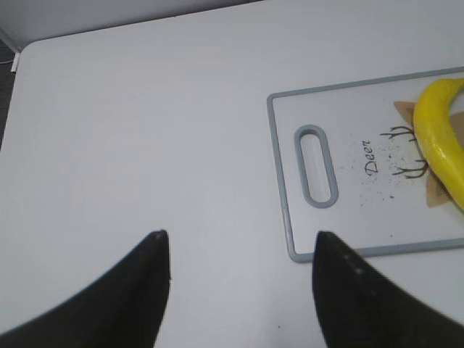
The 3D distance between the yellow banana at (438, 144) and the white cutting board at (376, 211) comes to 0.10 meters.
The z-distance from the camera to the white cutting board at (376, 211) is 0.40 meters.
